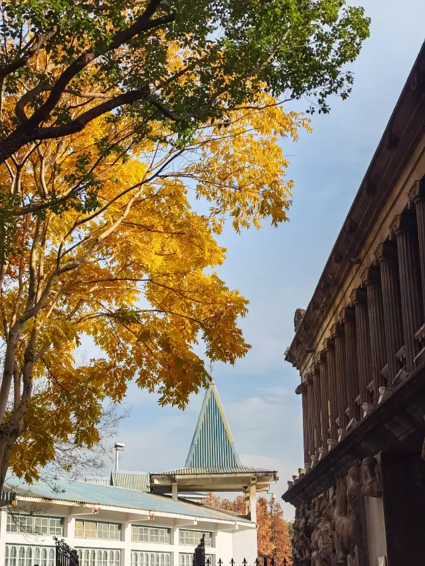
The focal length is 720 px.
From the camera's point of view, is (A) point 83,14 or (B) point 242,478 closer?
(A) point 83,14

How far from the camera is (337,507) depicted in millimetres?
19297

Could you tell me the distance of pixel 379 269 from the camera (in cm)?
1781

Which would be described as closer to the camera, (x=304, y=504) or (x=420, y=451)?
(x=420, y=451)

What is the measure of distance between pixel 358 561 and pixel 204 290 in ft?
24.5

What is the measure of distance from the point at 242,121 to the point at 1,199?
7.57 m

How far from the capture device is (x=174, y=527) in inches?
1415

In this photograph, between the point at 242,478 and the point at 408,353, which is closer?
the point at 408,353

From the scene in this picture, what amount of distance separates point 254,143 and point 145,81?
5.30m

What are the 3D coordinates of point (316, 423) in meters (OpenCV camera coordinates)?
(3.87, 5.24, 26.78)

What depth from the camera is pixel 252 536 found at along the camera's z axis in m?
43.2

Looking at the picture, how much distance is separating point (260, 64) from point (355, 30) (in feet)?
5.98

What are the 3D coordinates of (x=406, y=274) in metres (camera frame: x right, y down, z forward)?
(3.95, -0.18, 14.69)

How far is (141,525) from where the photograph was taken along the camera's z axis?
3397 centimetres

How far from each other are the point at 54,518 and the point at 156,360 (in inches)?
607

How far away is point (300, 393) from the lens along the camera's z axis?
30.8 metres

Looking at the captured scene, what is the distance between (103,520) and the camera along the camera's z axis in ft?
104

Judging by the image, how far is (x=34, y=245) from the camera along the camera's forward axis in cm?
1353

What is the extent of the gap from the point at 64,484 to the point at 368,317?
19225 mm

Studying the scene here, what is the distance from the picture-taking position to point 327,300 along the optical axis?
23516mm

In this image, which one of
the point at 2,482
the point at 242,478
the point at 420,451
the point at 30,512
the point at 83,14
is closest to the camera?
the point at 83,14

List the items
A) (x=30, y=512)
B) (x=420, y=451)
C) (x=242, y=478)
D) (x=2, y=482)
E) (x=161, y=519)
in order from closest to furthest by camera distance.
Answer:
(x=2, y=482) < (x=420, y=451) < (x=30, y=512) < (x=161, y=519) < (x=242, y=478)

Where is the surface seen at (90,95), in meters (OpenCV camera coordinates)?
(-1.93, -2.97, 11.41)
